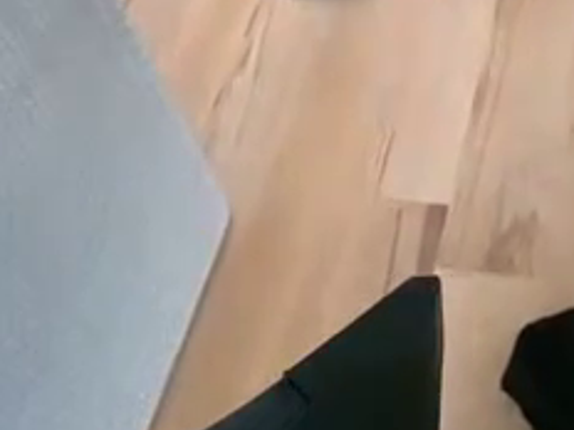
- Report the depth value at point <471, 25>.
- 15.7 inches.
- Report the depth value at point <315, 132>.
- 15.5 inches.
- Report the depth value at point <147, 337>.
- 12.7 inches.
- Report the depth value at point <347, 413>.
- 2.7 inches.
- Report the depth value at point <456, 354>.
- 12.2 inches.
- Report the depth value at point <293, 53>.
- 16.8 inches.
